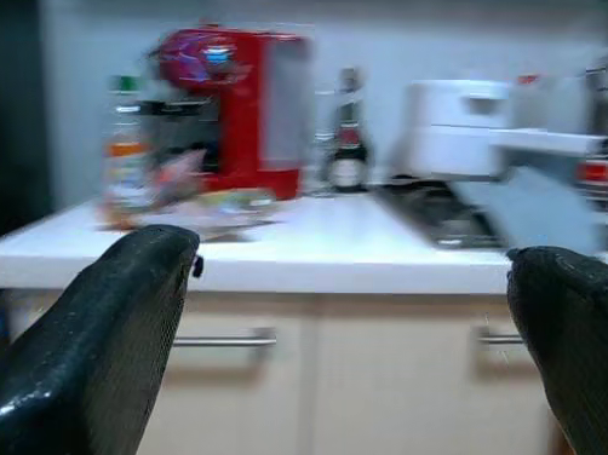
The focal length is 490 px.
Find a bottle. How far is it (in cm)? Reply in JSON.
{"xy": [348, 161], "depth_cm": 92.0}
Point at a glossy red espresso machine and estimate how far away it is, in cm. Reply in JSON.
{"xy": [251, 75], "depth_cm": 79.3}
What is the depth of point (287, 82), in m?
0.809
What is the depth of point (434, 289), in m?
0.500
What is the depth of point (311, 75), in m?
0.998
